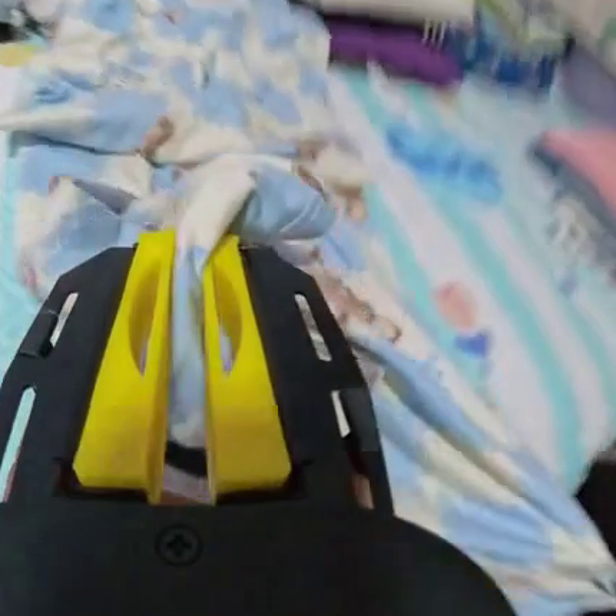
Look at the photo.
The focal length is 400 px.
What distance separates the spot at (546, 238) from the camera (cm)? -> Roughly 61.8 cm.
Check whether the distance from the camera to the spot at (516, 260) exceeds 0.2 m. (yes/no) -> Yes.
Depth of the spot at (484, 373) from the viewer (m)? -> Roughly 0.366 m.
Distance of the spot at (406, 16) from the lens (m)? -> Roughly 0.624 m.
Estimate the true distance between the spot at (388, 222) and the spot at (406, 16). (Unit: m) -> Roughly 0.488 m.
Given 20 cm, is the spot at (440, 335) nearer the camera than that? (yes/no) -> No.
